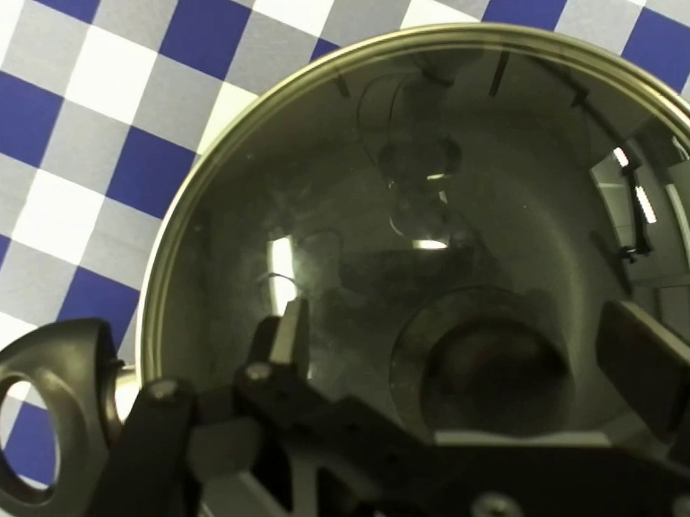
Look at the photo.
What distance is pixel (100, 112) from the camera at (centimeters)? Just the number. 30.3
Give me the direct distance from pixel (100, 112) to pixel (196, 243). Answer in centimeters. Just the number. 14.1
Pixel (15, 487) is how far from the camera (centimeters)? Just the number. 20.8
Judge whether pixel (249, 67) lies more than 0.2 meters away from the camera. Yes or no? yes
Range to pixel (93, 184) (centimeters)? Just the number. 30.6
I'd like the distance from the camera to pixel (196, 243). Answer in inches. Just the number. 8.5
